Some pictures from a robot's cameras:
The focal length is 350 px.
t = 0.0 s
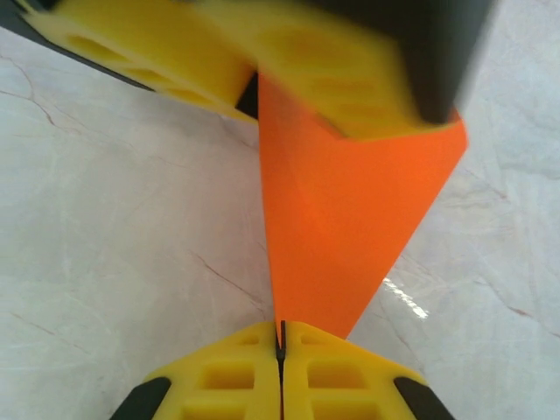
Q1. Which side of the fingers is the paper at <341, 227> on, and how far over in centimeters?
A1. right by 2.3 cm

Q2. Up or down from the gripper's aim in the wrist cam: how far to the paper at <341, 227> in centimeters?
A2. up by 0.9 cm

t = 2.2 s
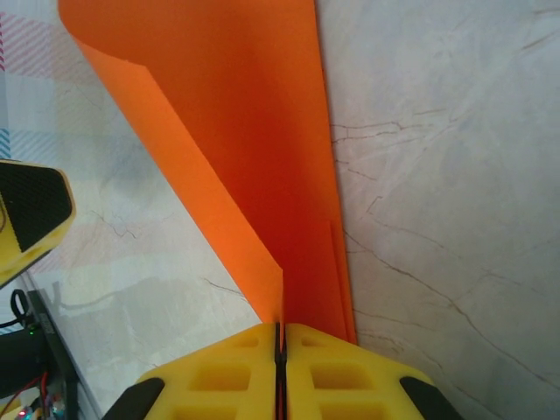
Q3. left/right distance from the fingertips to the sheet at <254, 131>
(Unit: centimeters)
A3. left by 0.7 cm

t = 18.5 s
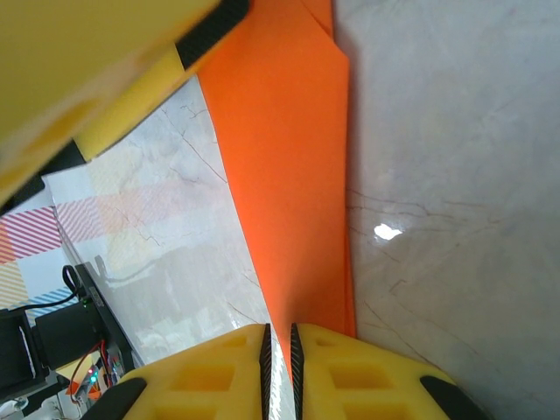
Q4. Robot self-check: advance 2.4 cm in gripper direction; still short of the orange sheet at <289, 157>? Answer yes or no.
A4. no

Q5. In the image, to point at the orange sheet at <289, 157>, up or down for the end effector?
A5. up

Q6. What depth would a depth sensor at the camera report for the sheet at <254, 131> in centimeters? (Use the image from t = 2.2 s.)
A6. 8.4 cm

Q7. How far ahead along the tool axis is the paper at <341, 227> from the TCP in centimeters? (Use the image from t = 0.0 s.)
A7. 4.7 cm

